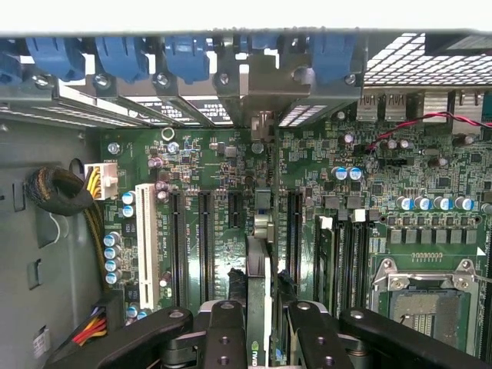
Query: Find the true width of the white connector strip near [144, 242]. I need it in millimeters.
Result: about 14 millimeters
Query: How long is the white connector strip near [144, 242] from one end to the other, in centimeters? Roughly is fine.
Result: about 9 centimeters
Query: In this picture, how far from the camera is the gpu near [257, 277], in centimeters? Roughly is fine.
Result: about 13 centimeters
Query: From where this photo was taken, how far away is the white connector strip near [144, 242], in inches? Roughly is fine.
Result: about 8 inches
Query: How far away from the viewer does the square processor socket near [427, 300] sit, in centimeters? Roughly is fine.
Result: about 21 centimeters
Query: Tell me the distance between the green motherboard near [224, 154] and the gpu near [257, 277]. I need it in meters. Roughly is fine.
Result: about 0.10 meters
